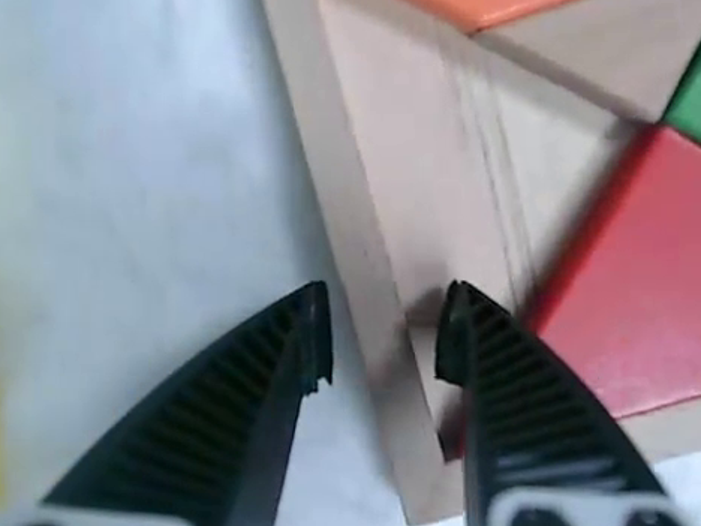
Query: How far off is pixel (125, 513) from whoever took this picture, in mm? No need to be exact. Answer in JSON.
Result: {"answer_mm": 82}
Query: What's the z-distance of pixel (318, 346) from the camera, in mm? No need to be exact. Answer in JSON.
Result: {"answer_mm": 121}
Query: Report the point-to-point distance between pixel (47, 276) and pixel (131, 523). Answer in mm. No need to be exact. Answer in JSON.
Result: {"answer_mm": 71}
